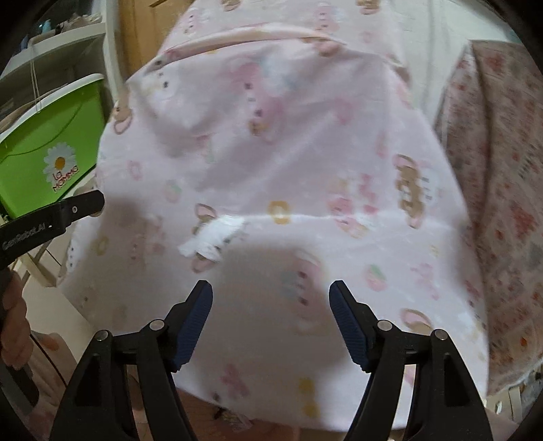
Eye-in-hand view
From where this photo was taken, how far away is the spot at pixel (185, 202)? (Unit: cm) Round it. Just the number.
25

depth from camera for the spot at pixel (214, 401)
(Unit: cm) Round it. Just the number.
11

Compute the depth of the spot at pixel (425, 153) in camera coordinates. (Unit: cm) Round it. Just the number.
19

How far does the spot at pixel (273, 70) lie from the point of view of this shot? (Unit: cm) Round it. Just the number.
14

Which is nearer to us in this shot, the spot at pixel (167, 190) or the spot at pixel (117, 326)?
spot at pixel (117, 326)

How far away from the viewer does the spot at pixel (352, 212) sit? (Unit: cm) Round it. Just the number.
24

